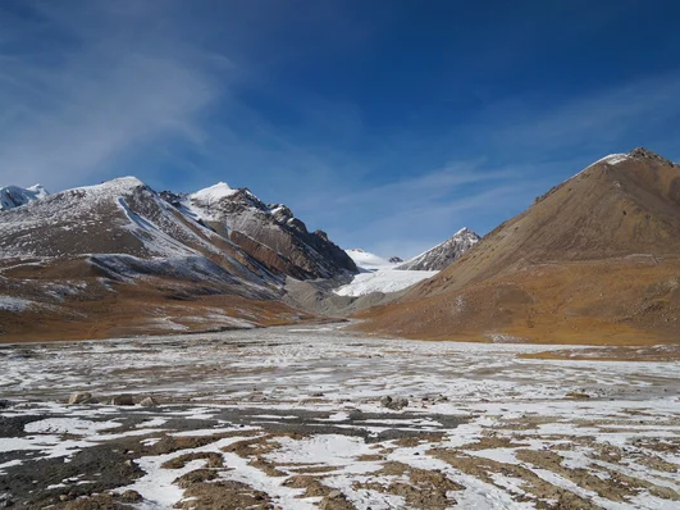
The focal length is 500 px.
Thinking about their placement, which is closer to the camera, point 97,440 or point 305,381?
point 97,440

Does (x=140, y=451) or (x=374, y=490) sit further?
(x=140, y=451)

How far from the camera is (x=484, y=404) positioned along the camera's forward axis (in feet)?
75.9

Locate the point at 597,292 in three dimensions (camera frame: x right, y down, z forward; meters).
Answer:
(40.26, 5.94, 77.23)

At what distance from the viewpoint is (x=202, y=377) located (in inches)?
1447

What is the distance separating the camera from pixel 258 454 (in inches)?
546

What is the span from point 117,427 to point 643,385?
92.5 feet

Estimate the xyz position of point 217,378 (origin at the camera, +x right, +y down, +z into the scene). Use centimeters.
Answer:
(-864, 872, 3567)

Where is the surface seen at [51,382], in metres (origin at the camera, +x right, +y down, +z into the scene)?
(-19.44, 8.63, 34.58)

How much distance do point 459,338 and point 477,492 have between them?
69700mm

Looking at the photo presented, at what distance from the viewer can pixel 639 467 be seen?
1206 centimetres

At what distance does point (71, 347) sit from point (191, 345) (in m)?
15.1

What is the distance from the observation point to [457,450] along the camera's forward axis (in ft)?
46.0

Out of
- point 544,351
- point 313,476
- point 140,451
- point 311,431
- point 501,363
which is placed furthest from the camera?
point 544,351

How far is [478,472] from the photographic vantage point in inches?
463

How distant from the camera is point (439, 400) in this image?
24.4 meters

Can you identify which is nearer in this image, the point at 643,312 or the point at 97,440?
the point at 97,440

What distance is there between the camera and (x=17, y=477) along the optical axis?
12086mm

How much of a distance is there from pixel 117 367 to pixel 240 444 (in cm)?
3360

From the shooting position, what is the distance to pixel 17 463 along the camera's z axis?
13347 millimetres

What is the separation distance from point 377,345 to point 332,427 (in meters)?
54.4

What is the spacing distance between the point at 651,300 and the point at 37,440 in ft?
242

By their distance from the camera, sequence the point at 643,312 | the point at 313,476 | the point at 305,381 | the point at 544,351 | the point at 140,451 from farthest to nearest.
the point at 643,312 > the point at 544,351 > the point at 305,381 > the point at 140,451 > the point at 313,476
